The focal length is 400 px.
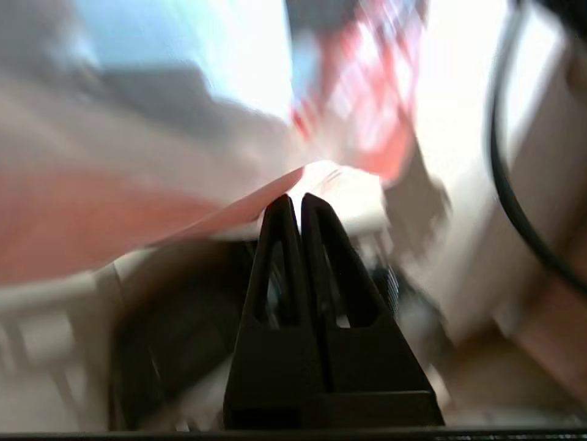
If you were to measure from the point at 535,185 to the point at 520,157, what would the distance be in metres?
0.117

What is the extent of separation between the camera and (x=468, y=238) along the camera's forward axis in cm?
86.8

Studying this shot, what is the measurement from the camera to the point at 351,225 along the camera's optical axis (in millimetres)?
695

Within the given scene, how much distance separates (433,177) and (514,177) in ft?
0.690

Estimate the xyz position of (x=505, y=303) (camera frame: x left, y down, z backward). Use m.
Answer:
(-0.569, 0.224, -1.114)

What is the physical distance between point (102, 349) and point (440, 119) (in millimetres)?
631

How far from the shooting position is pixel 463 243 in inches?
34.27

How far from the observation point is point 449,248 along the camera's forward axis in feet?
2.812

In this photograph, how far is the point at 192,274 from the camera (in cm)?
58.8

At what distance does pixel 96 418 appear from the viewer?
0.655 meters

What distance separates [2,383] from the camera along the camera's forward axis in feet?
1.761

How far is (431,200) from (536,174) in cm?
26.1

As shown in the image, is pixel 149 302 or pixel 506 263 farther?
pixel 506 263

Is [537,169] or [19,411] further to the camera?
[537,169]

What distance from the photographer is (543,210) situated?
927 millimetres

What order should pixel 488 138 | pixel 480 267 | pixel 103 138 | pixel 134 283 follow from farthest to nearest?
pixel 480 267 → pixel 488 138 → pixel 134 283 → pixel 103 138

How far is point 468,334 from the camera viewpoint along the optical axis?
1.128m

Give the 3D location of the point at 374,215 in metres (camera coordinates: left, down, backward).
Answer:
(-0.139, -0.008, -0.707)

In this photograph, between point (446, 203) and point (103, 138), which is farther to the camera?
point (446, 203)

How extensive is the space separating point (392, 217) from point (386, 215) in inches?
0.63

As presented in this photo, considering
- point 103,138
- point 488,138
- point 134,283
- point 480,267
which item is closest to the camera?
point 103,138

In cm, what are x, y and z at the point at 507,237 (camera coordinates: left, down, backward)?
(-47.6, 4.0, -92.9)

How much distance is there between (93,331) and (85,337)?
15mm
